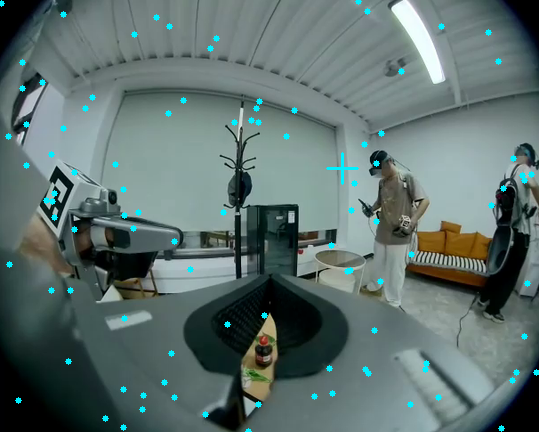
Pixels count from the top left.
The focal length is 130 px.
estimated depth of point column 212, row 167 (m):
1.5
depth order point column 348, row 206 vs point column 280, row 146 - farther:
point column 348, row 206
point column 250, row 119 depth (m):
1.6
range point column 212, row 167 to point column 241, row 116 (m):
0.8
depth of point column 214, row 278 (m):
1.4
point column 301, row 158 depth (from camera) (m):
1.9
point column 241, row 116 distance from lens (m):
1.5
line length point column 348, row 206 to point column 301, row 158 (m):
1.1
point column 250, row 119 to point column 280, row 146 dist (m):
0.6
